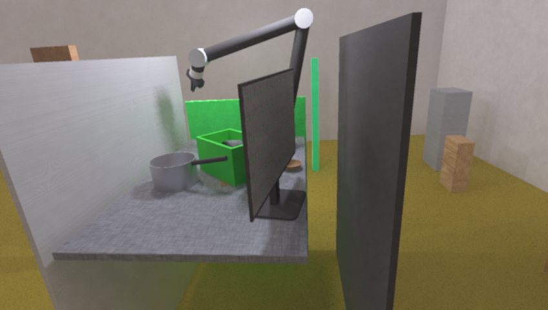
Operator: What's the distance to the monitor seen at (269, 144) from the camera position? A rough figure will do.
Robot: roughly 0.9 m
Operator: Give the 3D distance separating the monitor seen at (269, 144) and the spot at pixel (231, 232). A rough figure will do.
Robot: roughly 0.3 m
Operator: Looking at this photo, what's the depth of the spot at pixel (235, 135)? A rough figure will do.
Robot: roughly 1.5 m
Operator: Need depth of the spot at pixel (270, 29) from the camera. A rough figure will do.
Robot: roughly 1.5 m
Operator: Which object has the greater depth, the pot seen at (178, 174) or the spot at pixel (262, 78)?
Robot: the pot seen at (178, 174)
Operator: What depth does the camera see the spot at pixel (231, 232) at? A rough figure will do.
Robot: roughly 1.0 m
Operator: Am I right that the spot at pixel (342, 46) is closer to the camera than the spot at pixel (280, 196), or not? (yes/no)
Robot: no
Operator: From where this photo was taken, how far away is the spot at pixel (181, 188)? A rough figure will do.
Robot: roughly 1.3 m
